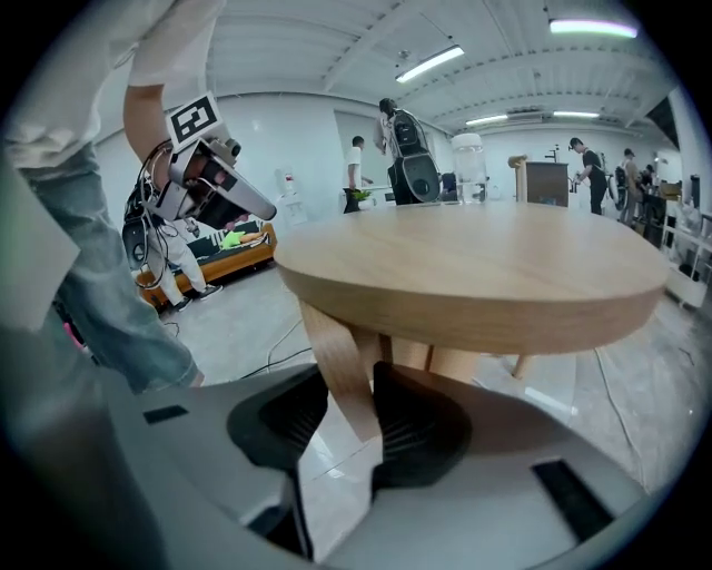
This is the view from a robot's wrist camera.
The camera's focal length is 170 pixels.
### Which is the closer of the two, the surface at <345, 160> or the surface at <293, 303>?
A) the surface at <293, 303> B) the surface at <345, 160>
A

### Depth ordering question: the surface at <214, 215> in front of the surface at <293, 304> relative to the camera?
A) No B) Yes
B

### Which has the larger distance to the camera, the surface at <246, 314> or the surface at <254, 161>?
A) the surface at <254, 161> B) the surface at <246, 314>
A

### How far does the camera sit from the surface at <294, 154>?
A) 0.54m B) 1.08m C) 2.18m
C

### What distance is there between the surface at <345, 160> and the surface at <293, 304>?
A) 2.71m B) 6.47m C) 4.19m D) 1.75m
A

